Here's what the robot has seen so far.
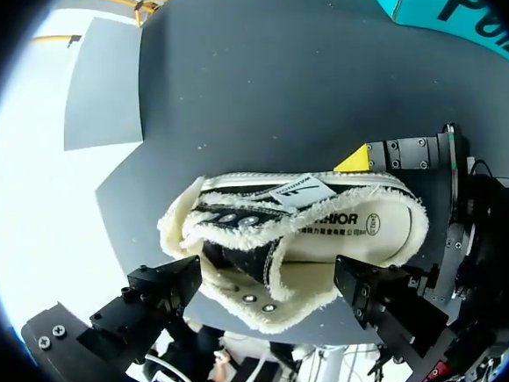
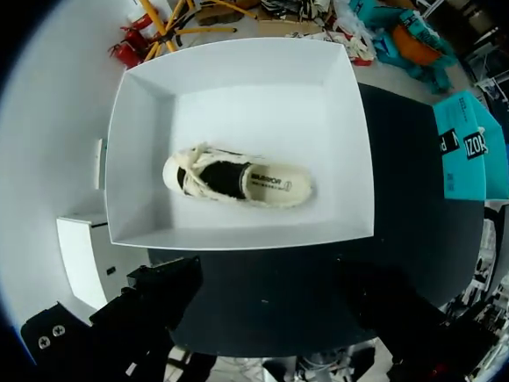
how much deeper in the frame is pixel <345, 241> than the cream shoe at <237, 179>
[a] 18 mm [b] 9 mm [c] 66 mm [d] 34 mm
c
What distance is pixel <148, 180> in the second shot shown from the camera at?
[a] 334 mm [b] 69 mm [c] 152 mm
a
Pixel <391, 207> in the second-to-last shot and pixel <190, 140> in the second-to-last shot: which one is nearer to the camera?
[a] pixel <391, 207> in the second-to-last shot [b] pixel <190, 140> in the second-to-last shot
a
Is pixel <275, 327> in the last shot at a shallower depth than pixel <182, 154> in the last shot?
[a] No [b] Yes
a
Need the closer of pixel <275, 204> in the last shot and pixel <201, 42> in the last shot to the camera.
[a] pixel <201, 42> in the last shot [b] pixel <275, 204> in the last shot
b
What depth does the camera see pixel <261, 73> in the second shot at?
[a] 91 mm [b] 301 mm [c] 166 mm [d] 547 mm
b
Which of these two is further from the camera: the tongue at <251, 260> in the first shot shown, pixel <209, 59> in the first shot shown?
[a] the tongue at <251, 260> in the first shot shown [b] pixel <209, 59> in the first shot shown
b
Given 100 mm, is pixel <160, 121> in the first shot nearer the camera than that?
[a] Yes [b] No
b
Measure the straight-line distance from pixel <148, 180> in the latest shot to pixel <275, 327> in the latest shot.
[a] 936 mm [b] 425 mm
b
